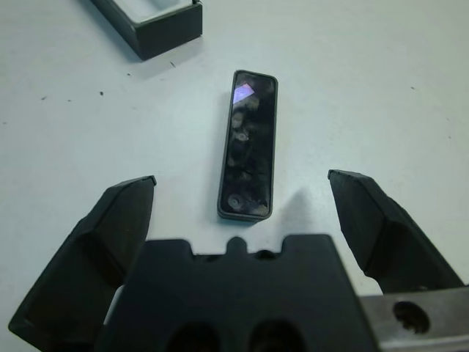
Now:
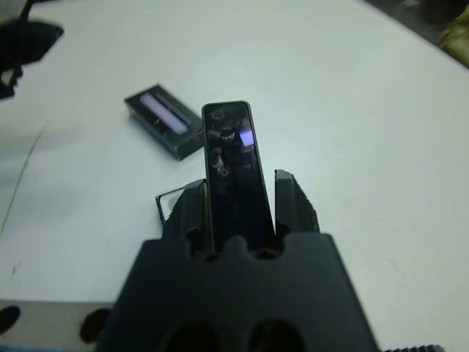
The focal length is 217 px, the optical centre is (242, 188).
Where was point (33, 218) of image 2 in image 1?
out of view
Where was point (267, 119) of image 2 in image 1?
out of view
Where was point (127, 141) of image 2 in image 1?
out of view
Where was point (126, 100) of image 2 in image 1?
out of view
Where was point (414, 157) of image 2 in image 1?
out of view
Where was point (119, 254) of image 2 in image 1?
[22, 26]
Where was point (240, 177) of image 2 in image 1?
moved
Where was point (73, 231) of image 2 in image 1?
out of view
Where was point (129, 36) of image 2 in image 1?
out of view
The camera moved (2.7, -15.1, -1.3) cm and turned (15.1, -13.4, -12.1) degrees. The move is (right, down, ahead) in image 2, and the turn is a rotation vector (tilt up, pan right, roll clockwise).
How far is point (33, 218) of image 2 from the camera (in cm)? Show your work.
Match in image 1: out of view, so can't triangulate
Depth by eye: about 21.5 cm
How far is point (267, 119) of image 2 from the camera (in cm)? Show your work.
Match in image 1: out of view, so can't triangulate
Depth by eye: about 31.0 cm
